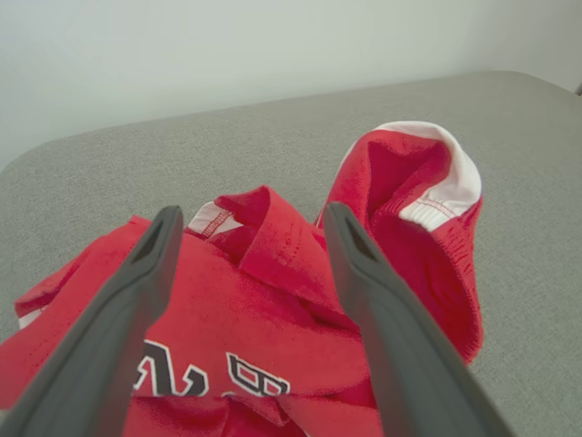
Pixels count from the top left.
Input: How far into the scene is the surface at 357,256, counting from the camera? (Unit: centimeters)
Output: Approximately 8.9cm.
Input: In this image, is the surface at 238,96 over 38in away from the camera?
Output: Nope
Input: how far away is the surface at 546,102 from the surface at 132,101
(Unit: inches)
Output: I get 25.1in.
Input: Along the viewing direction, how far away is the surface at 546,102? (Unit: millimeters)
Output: The surface at 546,102 sits about 614mm away.
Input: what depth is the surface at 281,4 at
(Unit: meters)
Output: Approximately 0.467m.
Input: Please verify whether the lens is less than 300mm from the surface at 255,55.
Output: Nope
